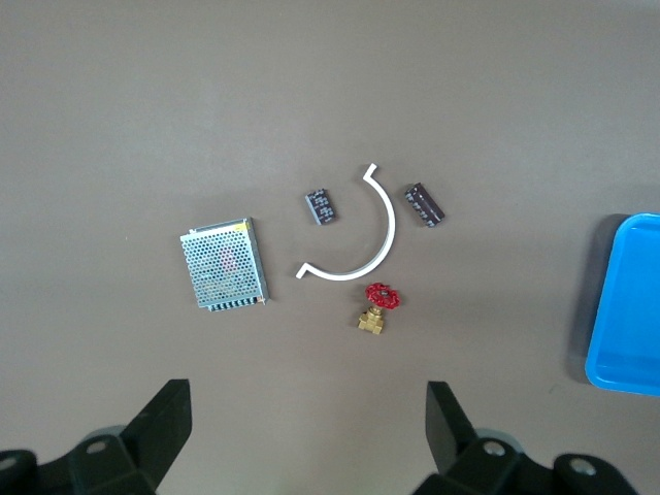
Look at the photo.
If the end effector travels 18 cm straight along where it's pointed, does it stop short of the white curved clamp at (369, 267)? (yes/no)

Yes.

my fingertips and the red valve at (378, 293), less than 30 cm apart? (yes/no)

No.

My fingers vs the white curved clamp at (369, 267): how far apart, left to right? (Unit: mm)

63 to the right

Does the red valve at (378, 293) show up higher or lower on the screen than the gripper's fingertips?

Higher.

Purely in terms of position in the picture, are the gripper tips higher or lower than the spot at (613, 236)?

Lower.

